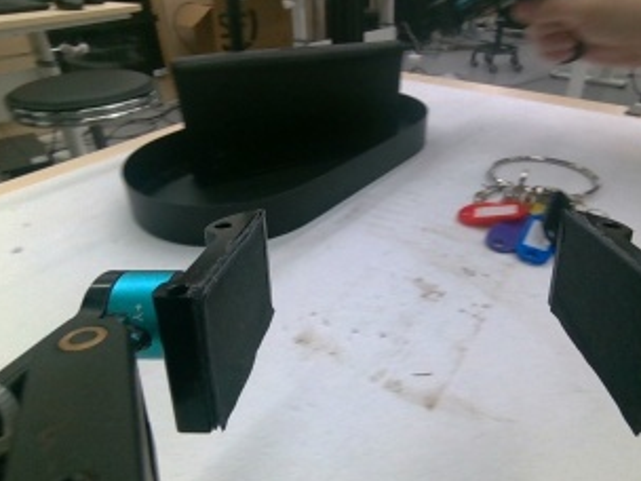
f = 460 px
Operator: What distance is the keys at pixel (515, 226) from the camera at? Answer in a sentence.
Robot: I'd estimate 0.290 m.
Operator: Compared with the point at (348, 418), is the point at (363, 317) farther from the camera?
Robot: Yes
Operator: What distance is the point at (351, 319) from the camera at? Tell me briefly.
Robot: 0.239 m or so.
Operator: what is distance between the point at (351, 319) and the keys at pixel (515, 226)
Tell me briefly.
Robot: Just about 0.133 m.
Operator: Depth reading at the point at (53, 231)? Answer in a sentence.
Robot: It's about 0.333 m away.
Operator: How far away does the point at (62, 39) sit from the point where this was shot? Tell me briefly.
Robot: 1.931 m or so.
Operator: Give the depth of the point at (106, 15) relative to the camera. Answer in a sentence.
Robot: That's 1.480 m.
